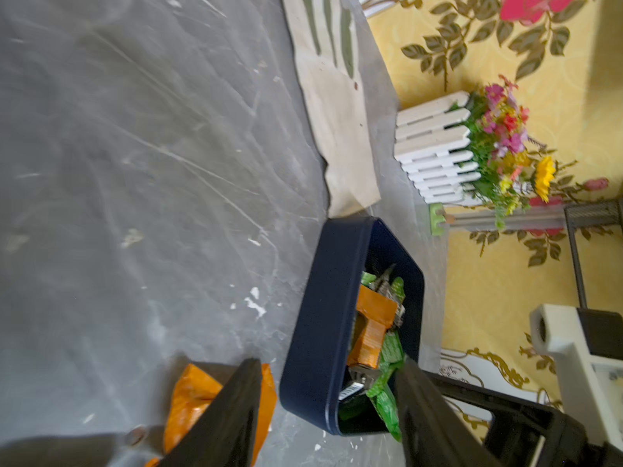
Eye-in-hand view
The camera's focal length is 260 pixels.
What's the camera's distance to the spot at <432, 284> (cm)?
60.5
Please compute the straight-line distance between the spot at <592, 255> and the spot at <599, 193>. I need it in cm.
13.9
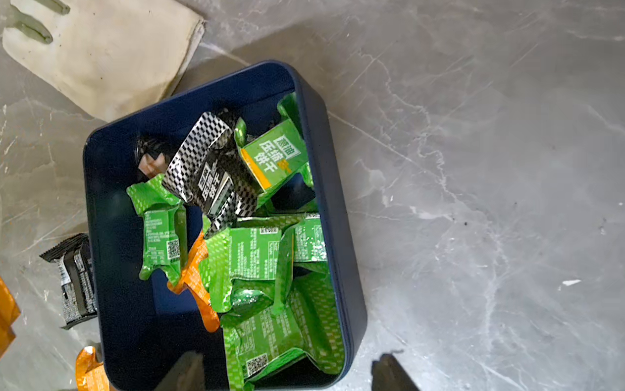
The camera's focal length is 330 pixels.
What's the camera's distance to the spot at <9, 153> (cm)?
36.0
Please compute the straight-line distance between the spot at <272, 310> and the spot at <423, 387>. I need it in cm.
11.2
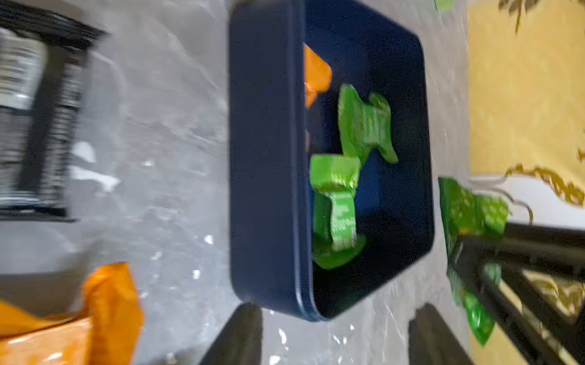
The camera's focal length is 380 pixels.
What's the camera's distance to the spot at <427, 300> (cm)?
47.6
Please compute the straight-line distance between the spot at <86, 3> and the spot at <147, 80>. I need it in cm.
4.2
